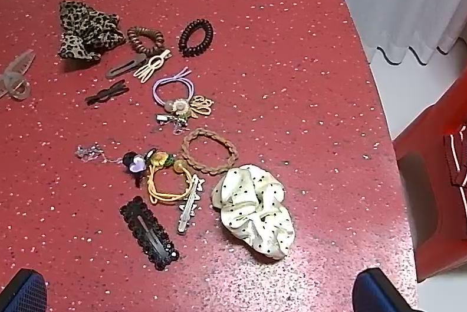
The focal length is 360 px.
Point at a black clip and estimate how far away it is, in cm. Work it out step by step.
Pixel: (117, 87)
Opposite edges: (87, 103), (125, 84)
Size in pixels = sqrt((125 - 87)^2 + (103 - 84)^2) = 42 px
Actual size ≈ 5.3 cm
Distance = focal length * actual size / size in pixels = 360 * 5.3 / 42 = 45.4 cm
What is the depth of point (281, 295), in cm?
32.7
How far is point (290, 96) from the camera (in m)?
0.415
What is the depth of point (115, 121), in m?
0.422
